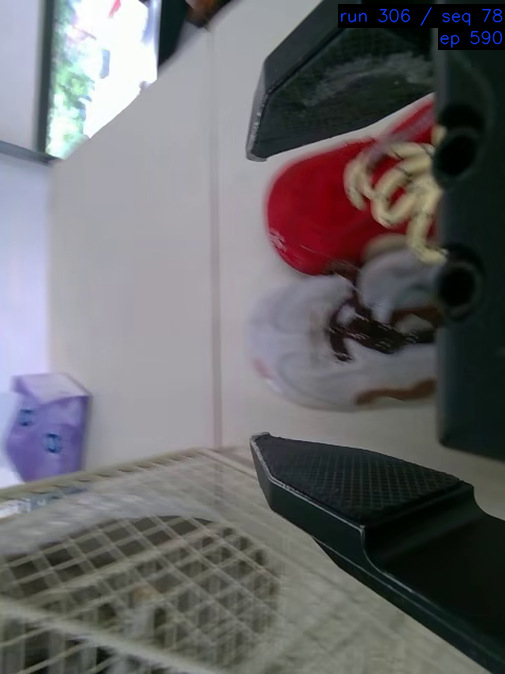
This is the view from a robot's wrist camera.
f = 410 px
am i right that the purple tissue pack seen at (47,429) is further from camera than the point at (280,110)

yep

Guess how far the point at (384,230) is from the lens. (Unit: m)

around 0.173 metres

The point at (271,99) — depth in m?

around 0.076 metres

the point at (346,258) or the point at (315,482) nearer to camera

the point at (315,482)

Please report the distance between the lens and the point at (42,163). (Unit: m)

around 0.755 metres

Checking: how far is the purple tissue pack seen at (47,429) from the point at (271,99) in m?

around 0.465 metres

